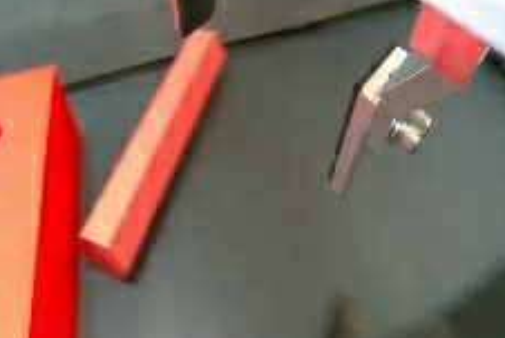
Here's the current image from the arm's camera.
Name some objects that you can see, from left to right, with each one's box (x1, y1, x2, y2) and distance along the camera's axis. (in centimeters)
1. red hexagonal bar: [80, 29, 226, 278], 18.6 cm
2. red hexagonal bar: [409, 4, 487, 87], 9.0 cm

